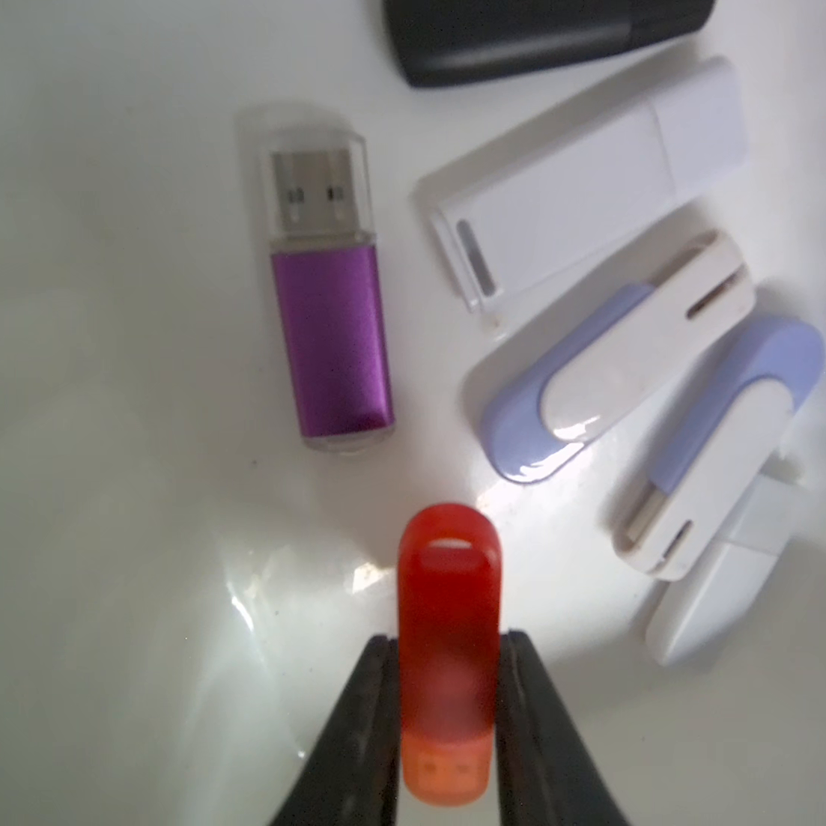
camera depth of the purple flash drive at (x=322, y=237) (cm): 8.1
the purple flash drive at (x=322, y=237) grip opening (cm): 1.6
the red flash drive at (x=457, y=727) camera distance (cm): 8.4
